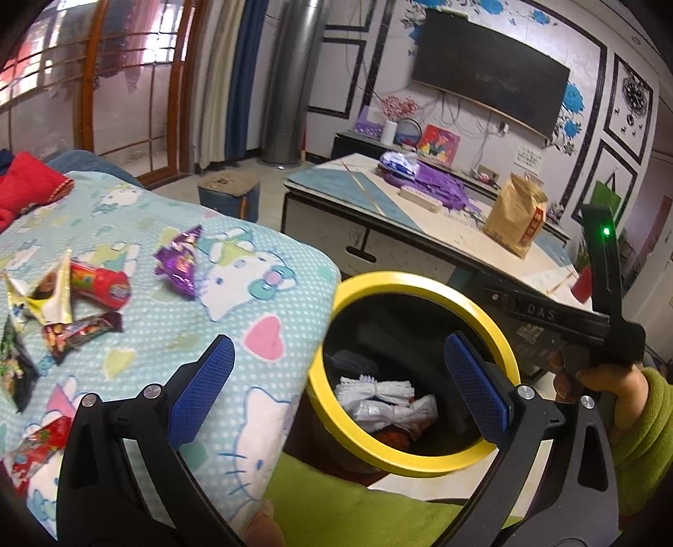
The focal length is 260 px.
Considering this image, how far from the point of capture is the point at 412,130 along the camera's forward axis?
73.33 inches

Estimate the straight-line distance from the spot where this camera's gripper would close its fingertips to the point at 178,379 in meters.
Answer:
0.080

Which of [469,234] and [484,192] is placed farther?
[484,192]

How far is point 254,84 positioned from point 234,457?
2.456m

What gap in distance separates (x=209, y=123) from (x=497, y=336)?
206.9 cm

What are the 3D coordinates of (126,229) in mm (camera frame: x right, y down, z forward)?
(-252, -46, 234)

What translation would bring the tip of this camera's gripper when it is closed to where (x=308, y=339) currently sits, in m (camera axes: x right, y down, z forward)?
(-0.020, 0.019, 0.059)

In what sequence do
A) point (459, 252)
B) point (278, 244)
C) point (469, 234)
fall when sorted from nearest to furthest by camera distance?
point (278, 244), point (459, 252), point (469, 234)

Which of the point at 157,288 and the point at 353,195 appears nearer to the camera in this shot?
the point at 157,288

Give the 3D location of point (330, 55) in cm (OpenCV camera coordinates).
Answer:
(-4.8, -193.5, 177.8)

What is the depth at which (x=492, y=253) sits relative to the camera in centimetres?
71.1

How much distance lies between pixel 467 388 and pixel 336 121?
8.107 feet

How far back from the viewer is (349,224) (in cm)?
79.2

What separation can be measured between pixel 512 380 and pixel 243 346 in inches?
11.86

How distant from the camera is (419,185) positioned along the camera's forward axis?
0.990 meters

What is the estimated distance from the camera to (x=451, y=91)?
1.537 meters

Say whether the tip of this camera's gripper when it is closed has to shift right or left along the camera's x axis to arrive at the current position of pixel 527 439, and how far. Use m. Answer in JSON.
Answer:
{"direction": "right", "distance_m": 0.050}

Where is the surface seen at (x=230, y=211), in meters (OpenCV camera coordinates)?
(-0.510, -0.273, 1.165)

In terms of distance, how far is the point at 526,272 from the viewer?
0.672 meters

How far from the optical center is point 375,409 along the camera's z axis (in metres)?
0.352

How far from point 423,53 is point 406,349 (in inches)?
86.61

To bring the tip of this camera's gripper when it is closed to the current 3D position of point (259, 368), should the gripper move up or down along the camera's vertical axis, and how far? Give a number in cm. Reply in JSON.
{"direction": "down", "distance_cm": 2.9}

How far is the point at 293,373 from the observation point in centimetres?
16.6

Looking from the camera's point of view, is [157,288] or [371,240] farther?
[371,240]

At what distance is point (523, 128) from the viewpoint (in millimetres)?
1437

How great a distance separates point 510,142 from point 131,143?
2896 mm

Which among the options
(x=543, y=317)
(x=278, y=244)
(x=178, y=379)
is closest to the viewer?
(x=178, y=379)
